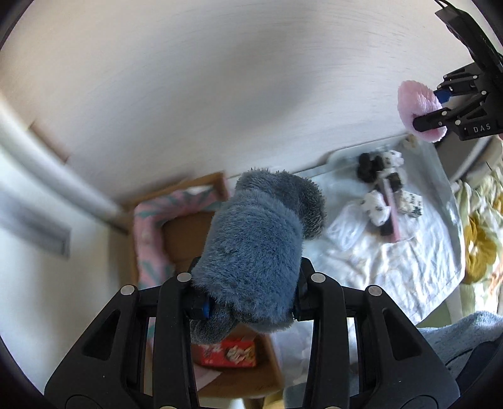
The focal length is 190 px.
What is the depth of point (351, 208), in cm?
34.0
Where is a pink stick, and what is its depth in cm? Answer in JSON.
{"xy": [393, 214], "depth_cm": 30.8}
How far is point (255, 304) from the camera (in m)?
0.07
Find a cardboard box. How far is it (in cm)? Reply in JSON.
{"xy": [182, 230], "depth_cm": 35.9}
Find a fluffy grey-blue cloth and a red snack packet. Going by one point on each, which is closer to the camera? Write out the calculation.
Fluffy grey-blue cloth: at (255, 249), depth ≈ 8.3 cm
Red snack packet: at (229, 352), depth ≈ 24.3 cm
Depths: 8.3 < 24.3
Answer: fluffy grey-blue cloth
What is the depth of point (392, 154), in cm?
33.3
